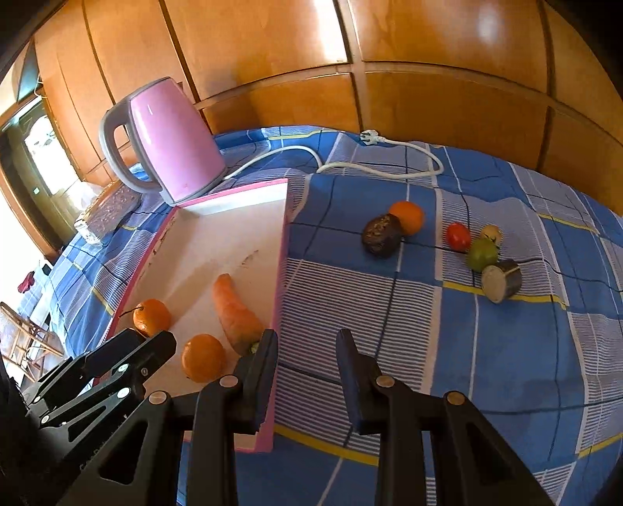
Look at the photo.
### Find the distance between pixel 131,383 and the camera. Round it.
9 centimetres.

### Find the distance between pixel 506,280 and the camera. Round it.
14 centimetres.

### Find the distance between pixel 365,137 and the camera. Round it.
39 centimetres.

### Find the distance between pixel 329,91 and the camera. Round it.
35 centimetres.

### Find the distance between pixel 294,252 and the camera. Round it.
25 centimetres.

